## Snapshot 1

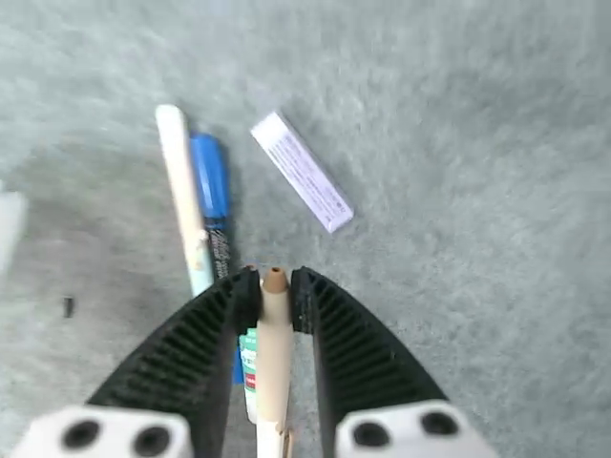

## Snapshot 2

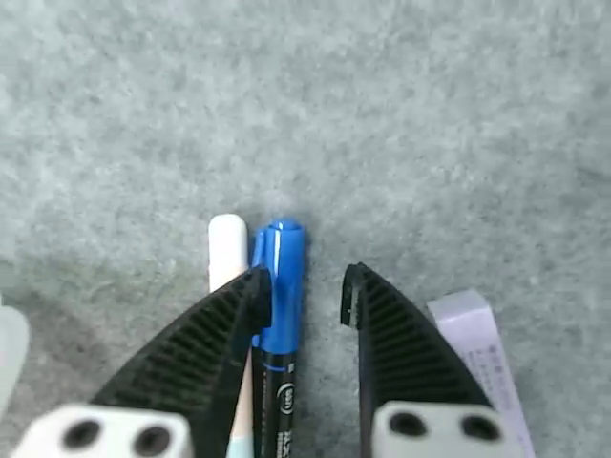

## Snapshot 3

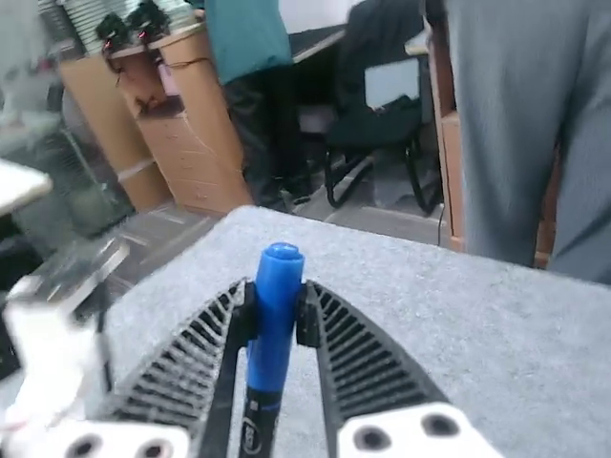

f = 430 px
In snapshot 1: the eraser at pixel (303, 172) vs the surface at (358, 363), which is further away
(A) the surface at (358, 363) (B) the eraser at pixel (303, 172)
B
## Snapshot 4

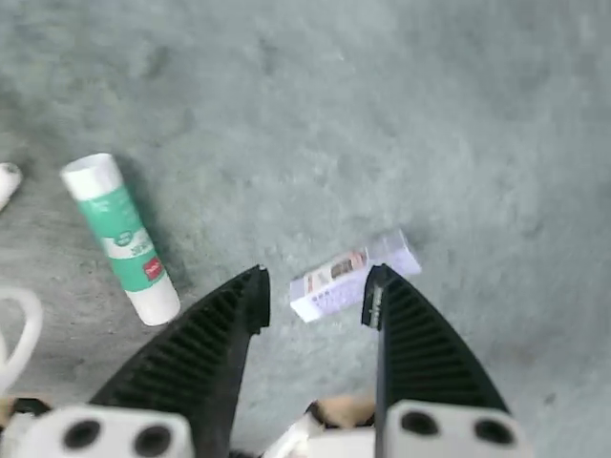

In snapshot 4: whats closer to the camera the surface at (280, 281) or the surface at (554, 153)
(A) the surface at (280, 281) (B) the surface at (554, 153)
B
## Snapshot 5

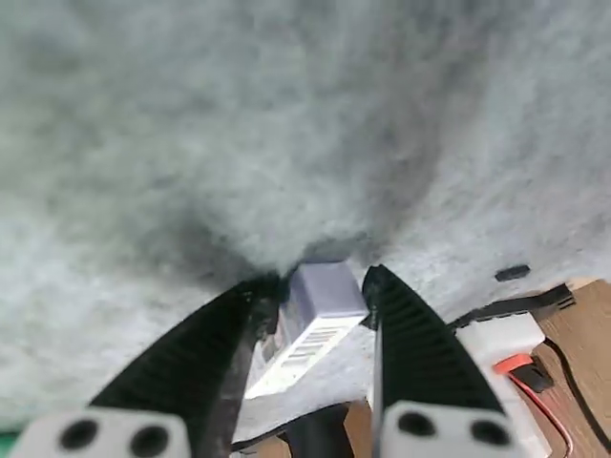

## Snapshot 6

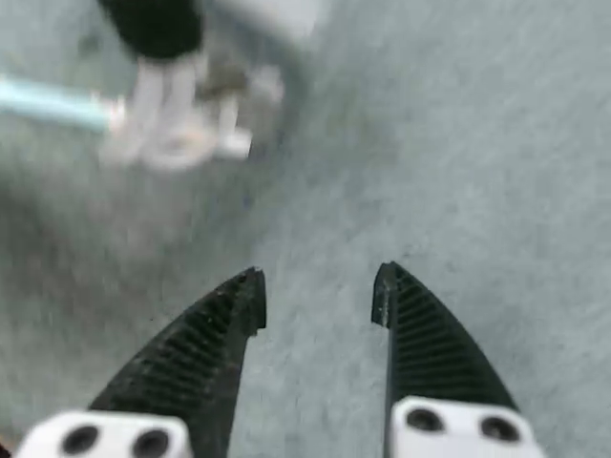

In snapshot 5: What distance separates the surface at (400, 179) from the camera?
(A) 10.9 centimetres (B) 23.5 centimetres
A
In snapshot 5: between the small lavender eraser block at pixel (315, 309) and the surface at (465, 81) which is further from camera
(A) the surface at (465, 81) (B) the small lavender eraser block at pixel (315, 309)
B
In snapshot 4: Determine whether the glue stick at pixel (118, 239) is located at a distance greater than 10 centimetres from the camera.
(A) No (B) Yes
B
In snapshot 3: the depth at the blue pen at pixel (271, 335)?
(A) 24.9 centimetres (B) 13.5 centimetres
B
